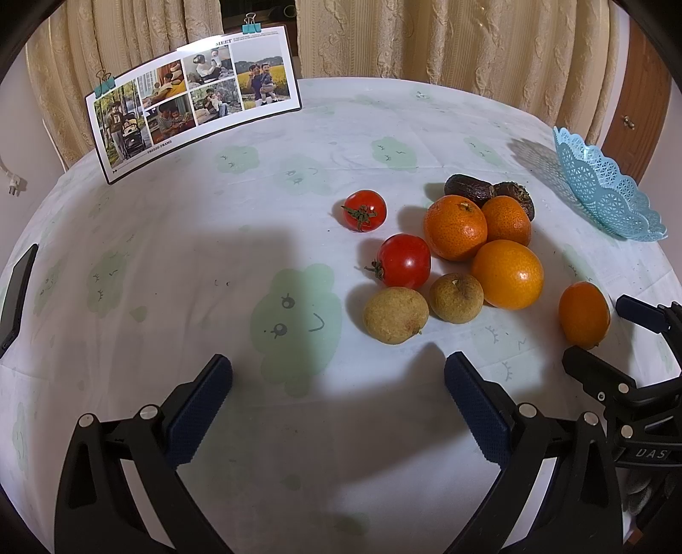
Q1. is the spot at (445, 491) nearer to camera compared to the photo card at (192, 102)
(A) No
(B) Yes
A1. B

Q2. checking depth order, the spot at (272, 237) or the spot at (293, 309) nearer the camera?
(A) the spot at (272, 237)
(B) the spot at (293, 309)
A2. B

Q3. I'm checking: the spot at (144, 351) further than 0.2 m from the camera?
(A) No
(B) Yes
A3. A

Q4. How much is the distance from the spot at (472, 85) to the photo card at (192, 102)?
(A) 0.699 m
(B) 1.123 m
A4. A

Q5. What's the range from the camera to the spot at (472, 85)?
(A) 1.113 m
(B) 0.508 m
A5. B

